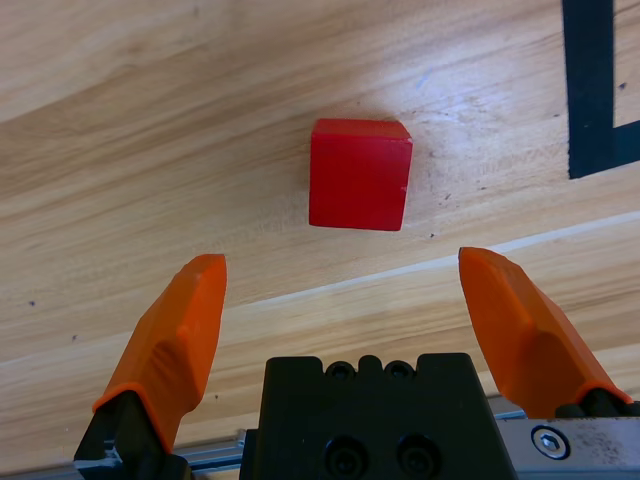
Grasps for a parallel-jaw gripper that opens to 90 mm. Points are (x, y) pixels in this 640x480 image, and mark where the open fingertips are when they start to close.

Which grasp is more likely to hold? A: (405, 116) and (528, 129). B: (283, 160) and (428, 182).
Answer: B

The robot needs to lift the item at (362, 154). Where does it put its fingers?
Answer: [[292, 162], [422, 168]]

